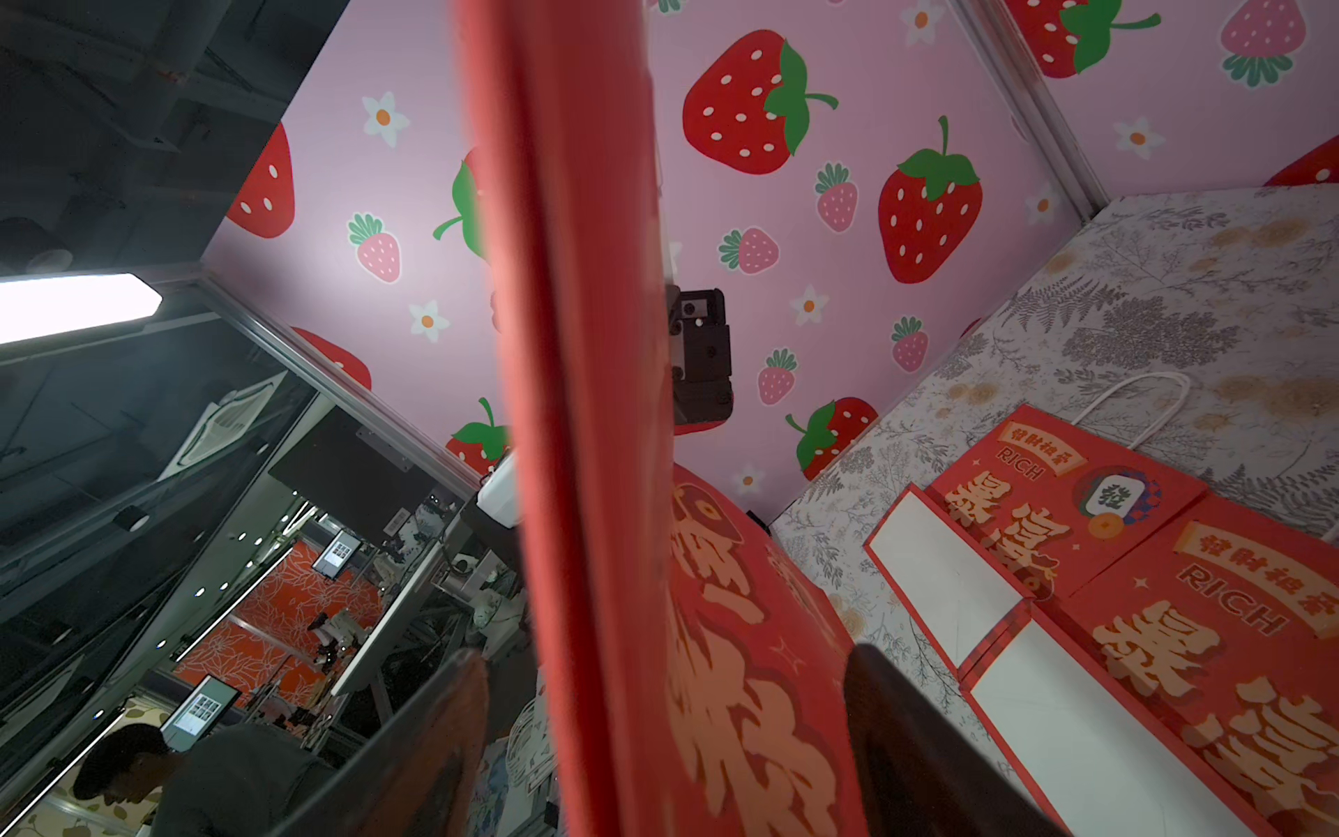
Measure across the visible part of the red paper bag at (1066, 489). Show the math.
Real size ≈ 19.7 cm
Edge pixels: (1005, 420), (1123, 554)
Size in pixels = sqrt((1123 - 1005)^2 + (554 - 420)^2) = 179 px
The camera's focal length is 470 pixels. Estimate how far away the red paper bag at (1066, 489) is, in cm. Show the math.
Distance = focal length * real size / size in pixels = 470 * 19.7 / 179 = 51.7 cm
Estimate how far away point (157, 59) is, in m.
1.764
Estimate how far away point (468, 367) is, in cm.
77.5
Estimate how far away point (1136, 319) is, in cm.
55.7
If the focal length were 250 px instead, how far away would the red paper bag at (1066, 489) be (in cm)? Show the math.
Distance = focal length * real size / size in pixels = 250 * 19.7 / 179 = 27.5 cm
